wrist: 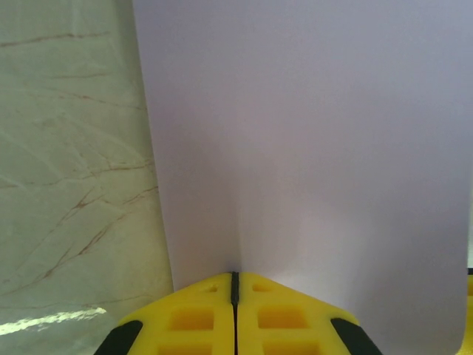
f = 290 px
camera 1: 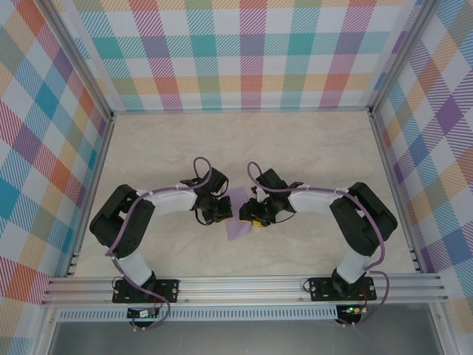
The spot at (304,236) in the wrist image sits 9.7 cm from the camera.
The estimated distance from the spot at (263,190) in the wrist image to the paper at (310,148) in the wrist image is 1.8 cm.
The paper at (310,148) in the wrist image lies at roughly 8.3 cm from the camera.
